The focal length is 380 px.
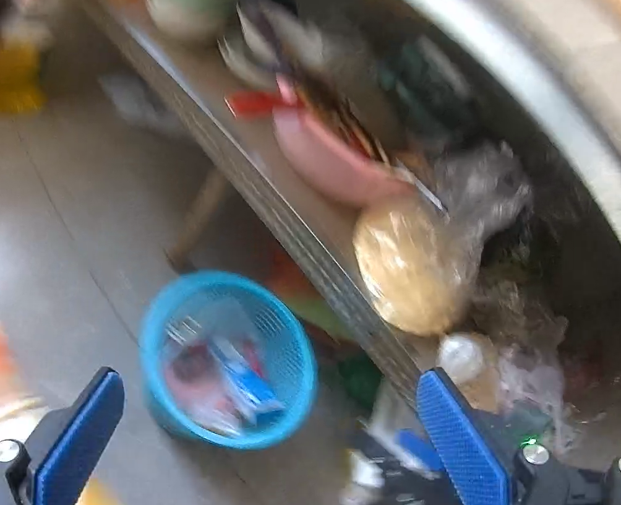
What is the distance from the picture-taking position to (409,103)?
0.65 metres

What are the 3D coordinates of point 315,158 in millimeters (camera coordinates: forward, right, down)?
(496, 8, -125)

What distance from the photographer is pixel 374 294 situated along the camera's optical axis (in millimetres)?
483

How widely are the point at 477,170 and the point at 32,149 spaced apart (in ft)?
2.99

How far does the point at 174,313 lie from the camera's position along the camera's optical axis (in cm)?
51.5

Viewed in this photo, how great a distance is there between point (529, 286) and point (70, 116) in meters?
1.09

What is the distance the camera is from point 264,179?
0.51 m

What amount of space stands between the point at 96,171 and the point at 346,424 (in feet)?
2.67

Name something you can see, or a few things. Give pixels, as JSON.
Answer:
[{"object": "blue mesh waste basket", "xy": [229, 359]}]

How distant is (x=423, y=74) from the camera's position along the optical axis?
2.024 feet

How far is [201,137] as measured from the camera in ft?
1.78

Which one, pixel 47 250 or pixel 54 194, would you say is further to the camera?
pixel 54 194

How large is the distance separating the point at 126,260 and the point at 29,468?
2.359 feet

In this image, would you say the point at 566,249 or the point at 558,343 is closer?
the point at 558,343

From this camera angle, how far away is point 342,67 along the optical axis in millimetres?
611

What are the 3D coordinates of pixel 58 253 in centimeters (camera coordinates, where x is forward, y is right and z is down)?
(61.8, -48.4, -0.3)

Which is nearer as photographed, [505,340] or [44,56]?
[505,340]

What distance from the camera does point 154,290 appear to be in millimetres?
703
